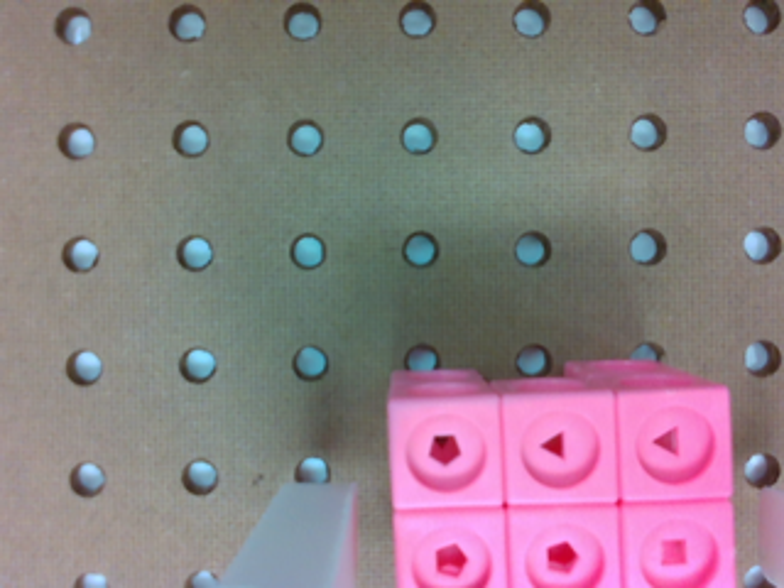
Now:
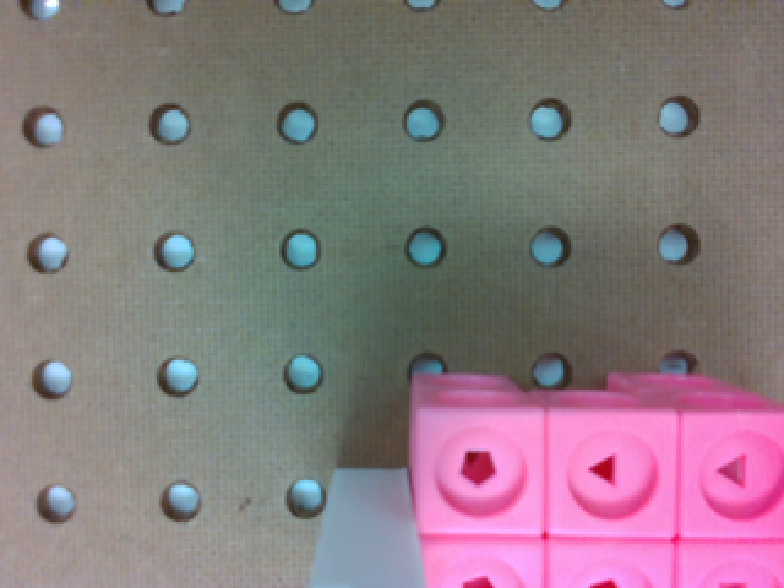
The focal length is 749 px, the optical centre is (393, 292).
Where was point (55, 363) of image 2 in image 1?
[86, 353]
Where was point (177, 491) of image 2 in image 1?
[197, 467]
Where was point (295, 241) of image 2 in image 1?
[303, 244]
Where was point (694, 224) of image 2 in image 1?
[662, 229]
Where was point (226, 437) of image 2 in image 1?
[241, 420]
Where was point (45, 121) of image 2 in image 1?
[78, 135]
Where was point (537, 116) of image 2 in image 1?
[521, 132]
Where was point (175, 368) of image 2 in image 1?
[195, 358]
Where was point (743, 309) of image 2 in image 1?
[705, 306]
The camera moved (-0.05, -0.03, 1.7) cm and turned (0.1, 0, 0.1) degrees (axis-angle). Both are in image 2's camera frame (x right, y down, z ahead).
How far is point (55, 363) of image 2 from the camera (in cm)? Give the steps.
In image 1: (86, 353)
Lens distortion: small
With the camera's turn undone = (86, 353) rotated by (-0.1, 0, -0.1) degrees = (86, 355)
Shift in x = 86 − 55 = 31 px
Pixels from centre = 86 − 393 = -307 px
Depth = (focal length × move right − pixels from centre × move ahead) ÷ shift = (749 × (-0.05) − (-307) × 1.7) ÷ 31 = (-37.45 − (-521.9)) ÷ 31 = 484.45 ÷ 31 = 15.6 cm
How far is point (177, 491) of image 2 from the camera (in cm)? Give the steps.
In image 1: (197, 467)
Lens distortion: small
With the camera's turn undone = (197, 467) rotated by (-0.1, 0, -0.1) degrees = (197, 469)
Shift in y = 469 − 491 = -22 px
Pixels from centre = 469 − 292 = 177 px
Depth = (focal length × move down − pixels from centre × move ahead) ÷ shift = (749 × (-0.03) − 177 × 1.7) ÷ (-22) = (-22.47 − 300.9) ÷ (-22) = -323.37 ÷ (-22) = 14.7 cm
